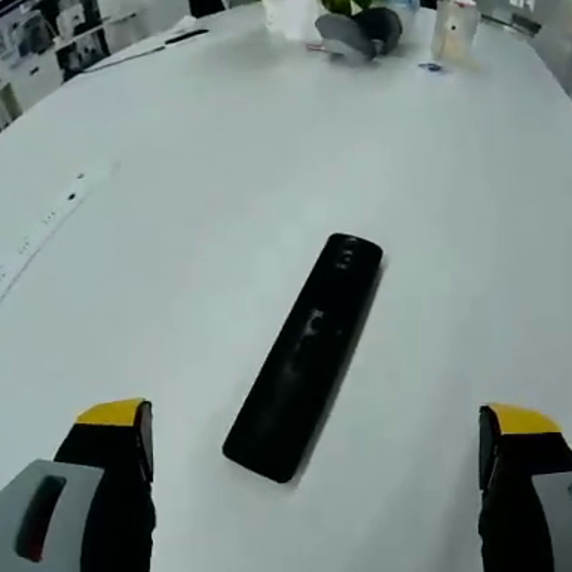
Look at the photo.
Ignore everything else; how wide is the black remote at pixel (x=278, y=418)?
about 0.039m
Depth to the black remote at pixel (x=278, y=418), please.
about 0.142m
